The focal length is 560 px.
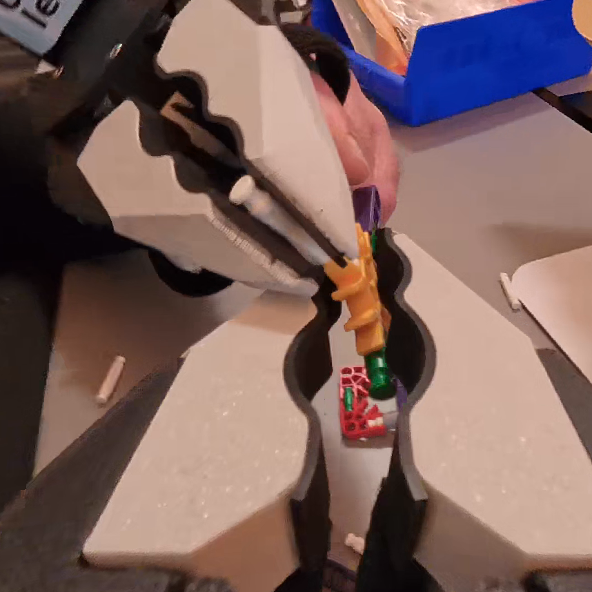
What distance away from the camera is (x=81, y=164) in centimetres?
16.9

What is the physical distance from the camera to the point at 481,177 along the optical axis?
19.27 inches

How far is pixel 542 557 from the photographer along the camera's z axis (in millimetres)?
60

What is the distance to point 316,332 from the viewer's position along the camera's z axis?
0.339 feet

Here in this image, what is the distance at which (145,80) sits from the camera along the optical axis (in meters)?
0.177

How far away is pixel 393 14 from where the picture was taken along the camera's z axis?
0.621 m

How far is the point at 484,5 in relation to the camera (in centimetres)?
65.1

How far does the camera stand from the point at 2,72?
3.527 metres
